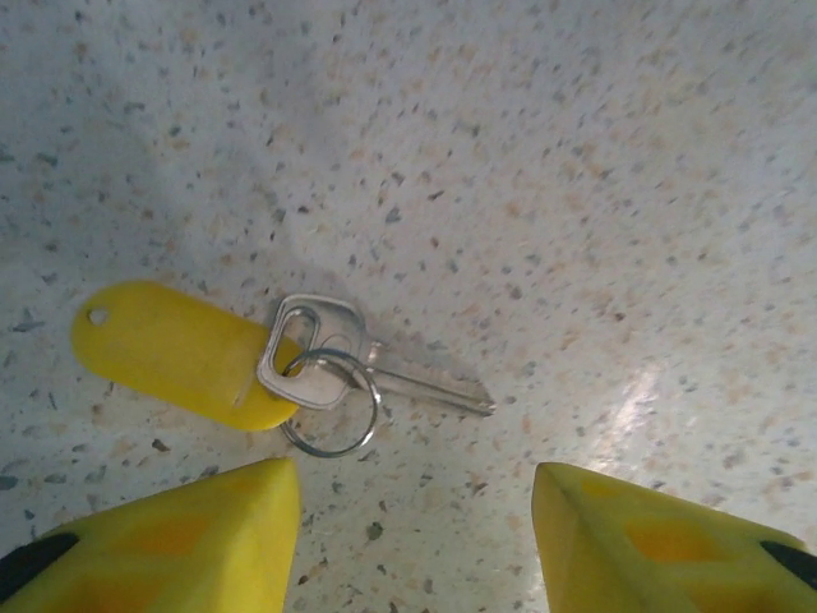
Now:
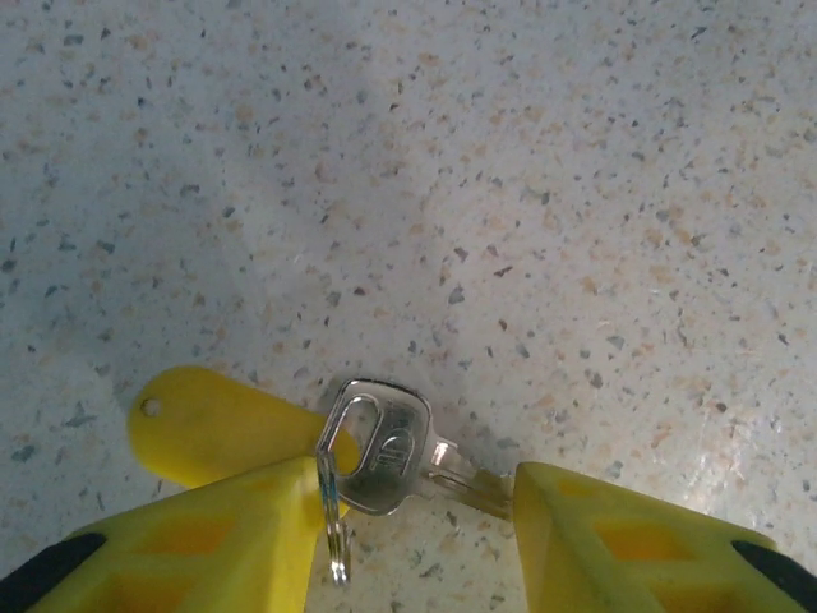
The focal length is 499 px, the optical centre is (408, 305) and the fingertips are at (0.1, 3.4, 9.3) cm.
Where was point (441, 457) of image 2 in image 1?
[376, 356]
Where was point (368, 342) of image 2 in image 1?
[311, 256]
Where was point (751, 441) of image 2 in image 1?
[643, 345]
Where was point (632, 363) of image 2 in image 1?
[547, 278]
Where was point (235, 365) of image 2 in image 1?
[184, 275]
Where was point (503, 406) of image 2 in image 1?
[434, 314]
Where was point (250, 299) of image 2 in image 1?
[198, 214]
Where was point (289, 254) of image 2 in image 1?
[235, 173]
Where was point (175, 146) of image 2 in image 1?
[118, 63]
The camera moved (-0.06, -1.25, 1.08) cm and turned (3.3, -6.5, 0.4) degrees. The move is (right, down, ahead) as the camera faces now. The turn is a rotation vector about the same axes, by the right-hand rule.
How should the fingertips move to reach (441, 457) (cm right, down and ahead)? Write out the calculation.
In image 1: (376, 356)
Lens distortion: small
With the camera's turn undone = (376, 356) rotated by (-3.3, 6.5, -0.4) degrees = (433, 385)
Shift in y = 385 - 457 = -72 px
Pixels from centre = 385 - 305 = 80 px
Depth = (focal length × move down - pixels from centre × move ahead) / shift = (499 × (-1.25) - 80 × 1.08) / (-72) = (-623.75 - 86.4) / (-72) = -710.15 / (-72) = 9.9 cm
Right of the camera = (x - centre x) × depth / focal length = (441 - 408) × 9.9 / 499 = 0.7 cm
Down from the camera = (y - centre y) × depth / focal length = (457 - 305) × 9.9 / 499 = 3.0 cm
Offset = (right, down, depth) - fingertips = (0.7, 3.0, 9.9) - (0.1, 3.4, 9.3) = (0.6, -0.4, 0.6) cm
Is that point where the fingertips would close? maybe
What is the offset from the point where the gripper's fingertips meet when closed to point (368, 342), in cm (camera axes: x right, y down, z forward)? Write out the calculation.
In image 1: (311, 256)
Lens distortion: small
With the camera's turn undone = (311, 256) rotated by (-3.3, 6.5, -0.4) degrees = (369, 286)
Shift in y = 286 - 342 = -56 px
Pixels from centre = 286 - 305 = -19 px
Depth = (focal length × move down - pixels from centre × move ahead) / shift = (499 × (-1.25) - (-19) × 1.08) / (-56) = (-623.75 - (-20.52)) / (-56) = -603.23 / (-56) = 10.8 cm
Right of the camera = (x - centre x) × depth / focal length = (368 - 408) × 10.8 / 499 = -0.9 cm
Down from the camera = (y - centre y) × depth / focal length = (342 - 305) × 10.8 / 499 = 0.8 cm
Offset = (right, down, depth) - fingertips = (-0.9, 0.8, 10.8) - (0.1, 3.4, 9.3) = (-1.0, -2.6, 1.5) cm
Is that point where the fingertips would close? no
